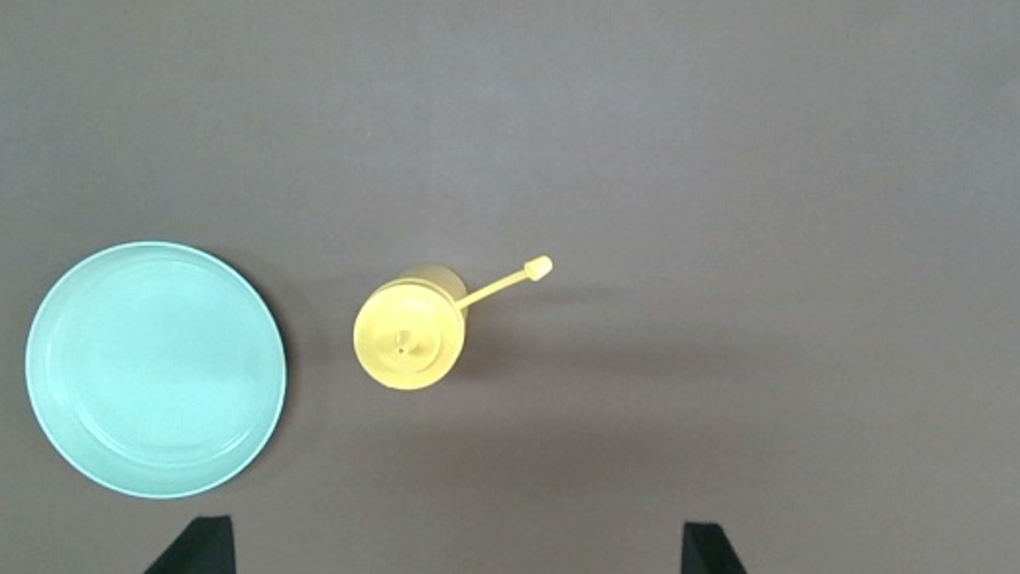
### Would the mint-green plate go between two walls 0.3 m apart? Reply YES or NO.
YES

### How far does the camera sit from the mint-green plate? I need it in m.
0.593 m

